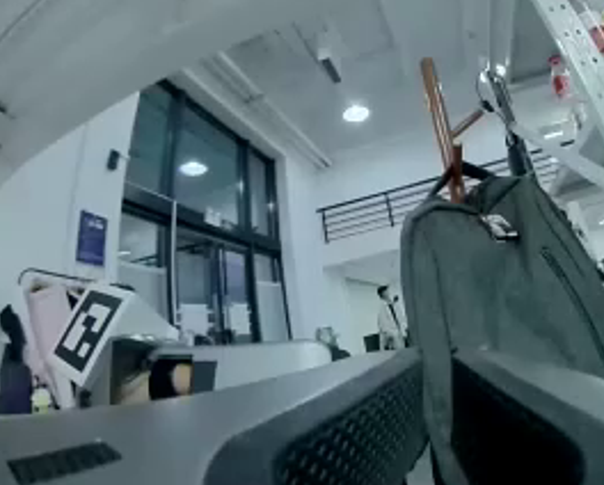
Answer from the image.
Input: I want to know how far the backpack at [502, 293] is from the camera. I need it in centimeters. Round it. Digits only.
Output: 43
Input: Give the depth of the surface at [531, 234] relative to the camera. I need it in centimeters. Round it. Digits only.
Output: 42
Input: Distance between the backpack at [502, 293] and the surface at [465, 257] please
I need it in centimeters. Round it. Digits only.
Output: 7
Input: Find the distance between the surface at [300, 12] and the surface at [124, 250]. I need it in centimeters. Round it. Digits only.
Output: 310
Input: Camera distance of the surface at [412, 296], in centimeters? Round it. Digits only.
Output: 46
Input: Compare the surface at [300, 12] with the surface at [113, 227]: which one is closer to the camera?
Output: surface at [300, 12]
